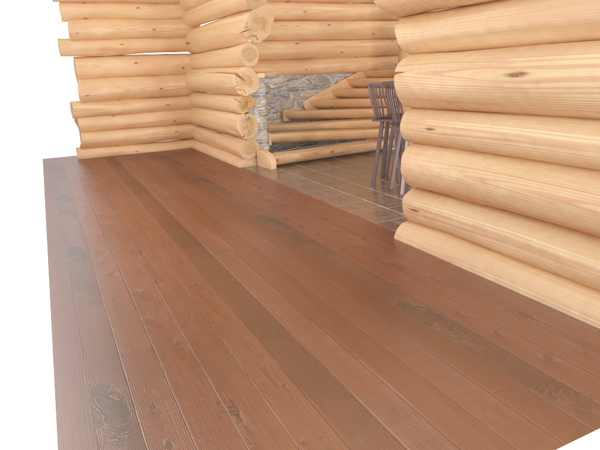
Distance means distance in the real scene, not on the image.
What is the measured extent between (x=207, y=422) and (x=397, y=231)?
2879mm

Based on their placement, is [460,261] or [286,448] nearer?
[286,448]

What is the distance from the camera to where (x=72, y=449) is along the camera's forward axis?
228 cm

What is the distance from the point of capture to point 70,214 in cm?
624

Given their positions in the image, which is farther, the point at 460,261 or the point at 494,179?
the point at 460,261

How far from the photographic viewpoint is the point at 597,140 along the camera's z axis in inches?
118

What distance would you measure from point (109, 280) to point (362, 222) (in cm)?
253

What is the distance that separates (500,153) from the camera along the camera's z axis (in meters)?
3.73

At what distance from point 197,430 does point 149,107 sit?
31.1 feet

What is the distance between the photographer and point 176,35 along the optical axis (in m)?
10.7

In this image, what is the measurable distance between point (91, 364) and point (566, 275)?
2.96 meters

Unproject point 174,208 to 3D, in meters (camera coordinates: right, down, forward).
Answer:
(-1.53, -0.20, 6.31)

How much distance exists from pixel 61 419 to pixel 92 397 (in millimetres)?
185

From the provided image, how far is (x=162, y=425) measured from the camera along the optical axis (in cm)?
241

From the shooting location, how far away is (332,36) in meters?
10.2

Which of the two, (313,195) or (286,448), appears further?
(313,195)

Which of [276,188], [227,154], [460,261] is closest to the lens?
[460,261]

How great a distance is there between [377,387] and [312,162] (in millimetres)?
6625

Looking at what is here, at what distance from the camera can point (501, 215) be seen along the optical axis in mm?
3827

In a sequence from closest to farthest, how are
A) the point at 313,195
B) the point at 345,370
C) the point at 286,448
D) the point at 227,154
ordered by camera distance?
1. the point at 286,448
2. the point at 345,370
3. the point at 313,195
4. the point at 227,154

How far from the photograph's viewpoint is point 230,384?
2699 millimetres

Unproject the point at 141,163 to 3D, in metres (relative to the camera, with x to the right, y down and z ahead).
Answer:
(-2.94, -1.13, 9.62)

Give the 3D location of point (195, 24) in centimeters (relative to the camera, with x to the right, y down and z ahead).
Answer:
(-208, -399, 1032)
